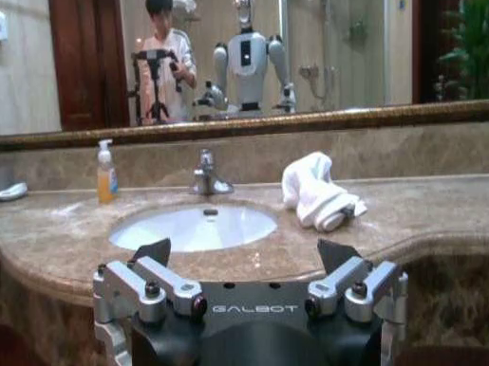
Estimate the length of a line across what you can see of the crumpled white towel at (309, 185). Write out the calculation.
True size ≈ 17.1 cm
Edge pixels: (292, 162), (340, 225)
Size in pixels = √((340 - 292)² + (225 - 162)²) = 79 px
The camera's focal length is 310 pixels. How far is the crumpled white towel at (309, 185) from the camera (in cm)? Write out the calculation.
Distance from the camera = focal length × true size / size in pixels = 310 × 17.1 / 79 = 67.1 cm
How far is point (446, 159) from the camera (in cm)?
90.4
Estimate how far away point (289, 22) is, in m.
3.176
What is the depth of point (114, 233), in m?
0.784
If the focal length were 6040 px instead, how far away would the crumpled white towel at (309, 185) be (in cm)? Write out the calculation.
Distance from the camera = focal length × true size / size in pixels = 6040 × 17.1 / 79 = 1307.4 cm
